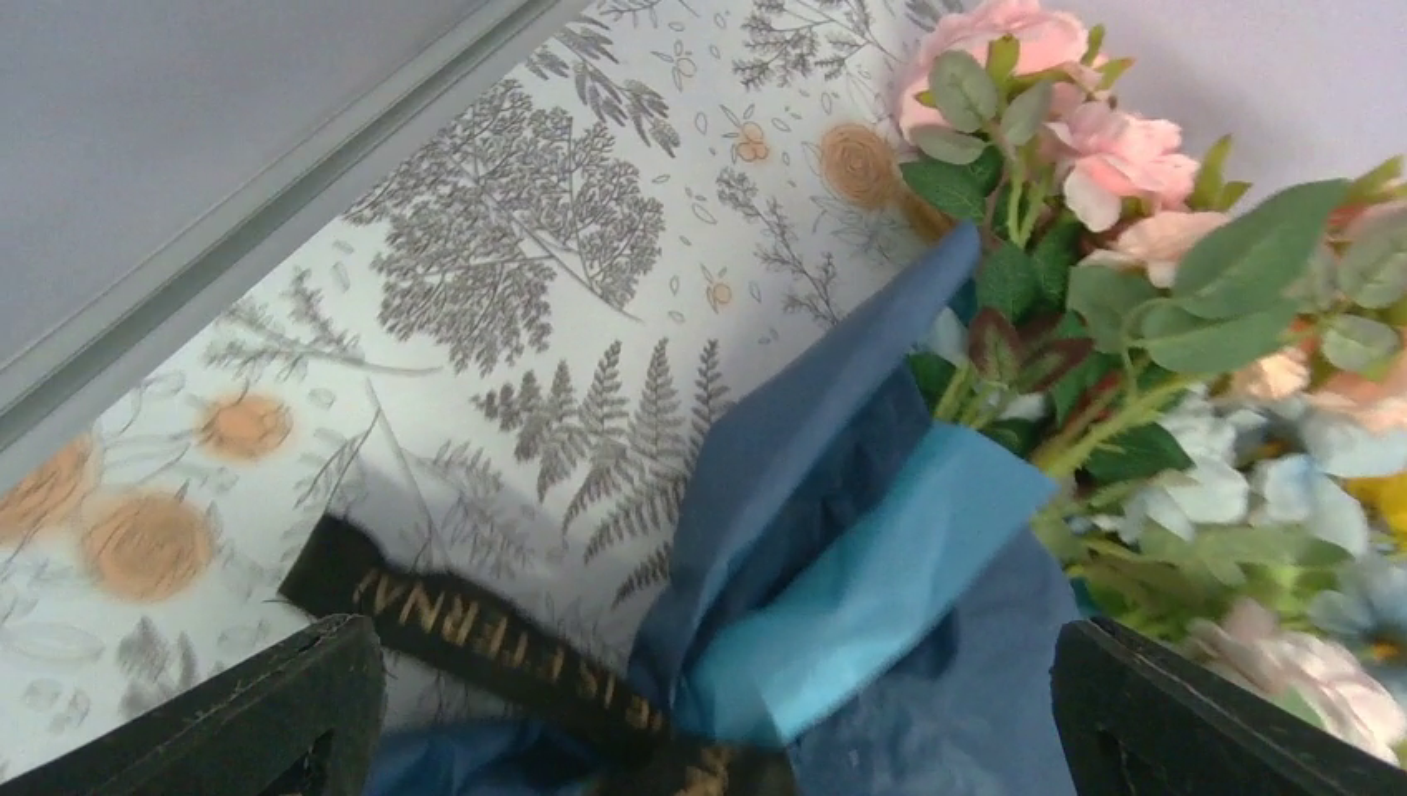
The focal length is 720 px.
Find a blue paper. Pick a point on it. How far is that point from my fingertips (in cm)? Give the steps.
Where the fingertips would meet: pixel (720, 655), depth ≈ 9.5 cm
Blue paper: pixel (803, 654), depth ≈ 18.1 cm
Forward = object depth − fingertip depth = 18.1 − 9.5 = 8.6 cm
Right of the fingertips ≈ 2.3 cm
Down from the fingertips ≈ 3.1 cm
Total distance = √(forward² + right² + down²) = √(8.6² + 2.3² + 3.1²) = 9.4 cm
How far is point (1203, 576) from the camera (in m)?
0.265
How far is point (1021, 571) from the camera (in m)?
0.213
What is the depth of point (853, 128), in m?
0.314
